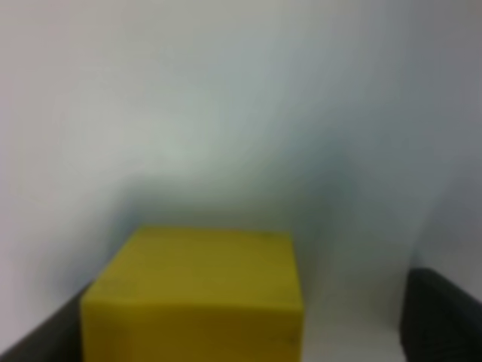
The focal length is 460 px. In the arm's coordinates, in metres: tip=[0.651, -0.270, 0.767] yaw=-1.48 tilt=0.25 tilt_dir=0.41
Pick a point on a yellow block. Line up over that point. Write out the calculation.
Yellow block: pixel (184, 294)
Spot straight below the gripper: (252, 295)
Error right in the picture ≈ -0.012 m
Error up in the picture ≈ 0.013 m
Picture right, in the arm's axes = (cos(yaw), sin(yaw)) = (cos(-1.48), sin(-1.48)) = (0.091, -0.996)
Picture up, in the arm's axes = (-sin(yaw), cos(yaw)) = (0.996, 0.091)
Move = error right × picture right + error up × picture up = -0.012 × (0.091, -0.996) + 0.013 × (0.996, 0.091) = (0.012, 0.013) m
Target = tip + move = (0.651, -0.270) + (0.012, 0.013) = (0.663, -0.257) m
Distance to move = √(0.012² + 0.013²) = 0.018 m
Lined up before moving (within 0.02 m)? 0.018 < 0.02, so yes
